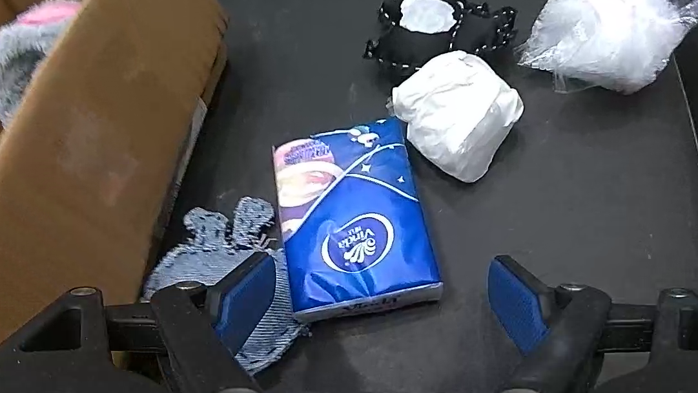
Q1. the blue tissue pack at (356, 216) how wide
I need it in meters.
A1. 0.050

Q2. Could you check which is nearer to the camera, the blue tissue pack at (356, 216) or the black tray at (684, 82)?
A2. blue tissue pack

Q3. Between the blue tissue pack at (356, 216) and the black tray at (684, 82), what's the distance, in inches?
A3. 6.4

